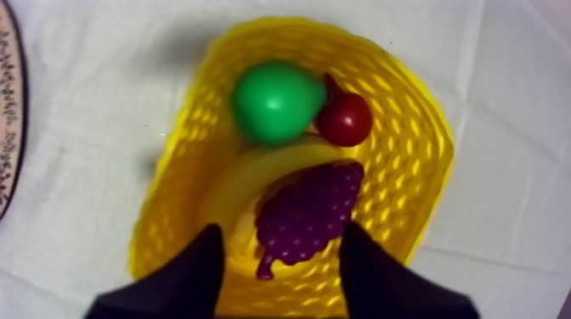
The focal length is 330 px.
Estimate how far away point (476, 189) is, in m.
0.345
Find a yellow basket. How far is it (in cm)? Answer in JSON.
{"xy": [424, 161], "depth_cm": 23.6}
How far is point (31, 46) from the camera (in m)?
0.220
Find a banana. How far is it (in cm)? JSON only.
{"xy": [230, 182], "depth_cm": 25.5}
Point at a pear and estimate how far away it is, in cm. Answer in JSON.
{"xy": [273, 100], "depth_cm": 22.2}
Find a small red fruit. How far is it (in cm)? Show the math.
Pixel: (344, 120)
Edge pixels: (328, 140), (367, 102)
Span in pixels = sqrt((367 - 328)^2 + (140 - 102)^2) = 54 px
Real span ≈ 4.4 cm
Distance = focal length * real span / span in pixels = 330 * 4.4 / 54 = 26.9 cm
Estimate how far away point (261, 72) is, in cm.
22.2
